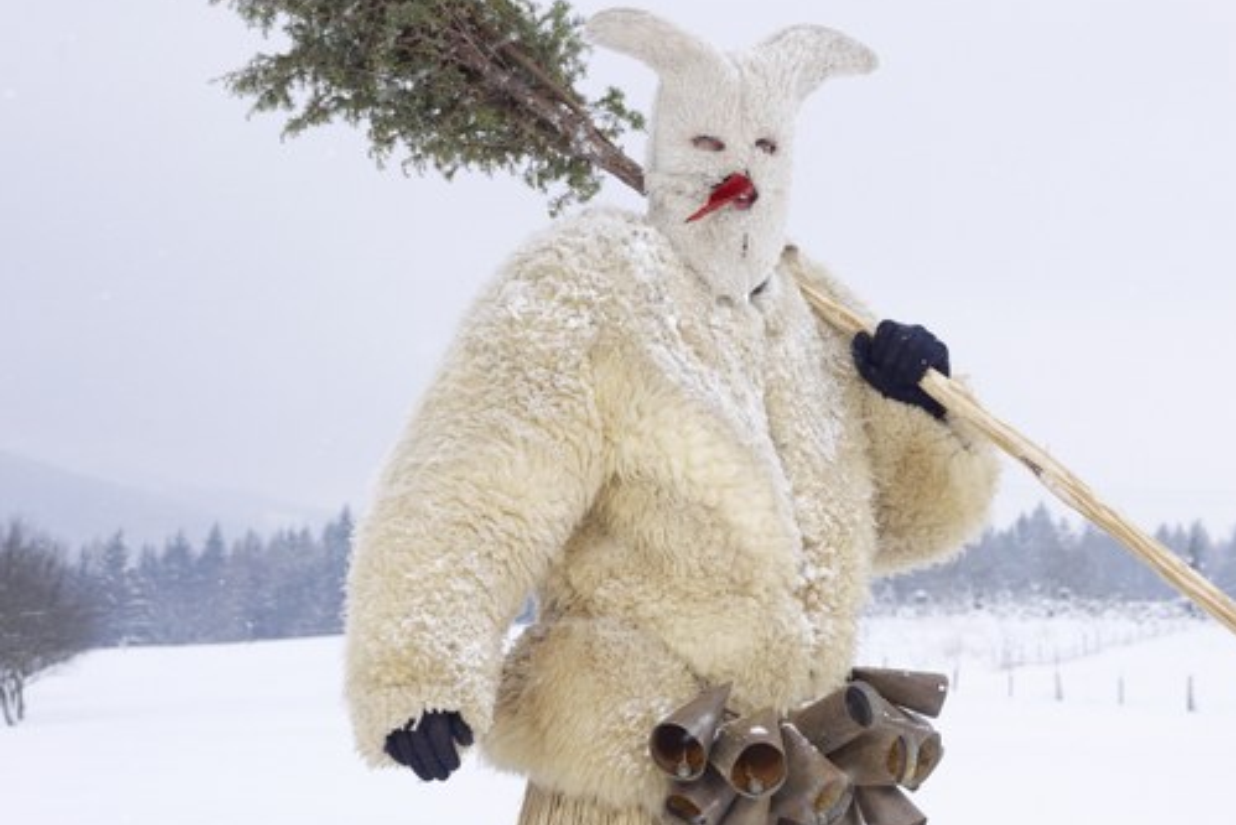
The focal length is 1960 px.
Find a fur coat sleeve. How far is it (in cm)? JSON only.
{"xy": [471, 506], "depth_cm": 228.6}
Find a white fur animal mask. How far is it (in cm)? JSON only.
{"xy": [726, 137], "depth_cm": 246.5}
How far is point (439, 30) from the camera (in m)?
2.502
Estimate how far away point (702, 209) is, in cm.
246.4
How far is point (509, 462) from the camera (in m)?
2.296
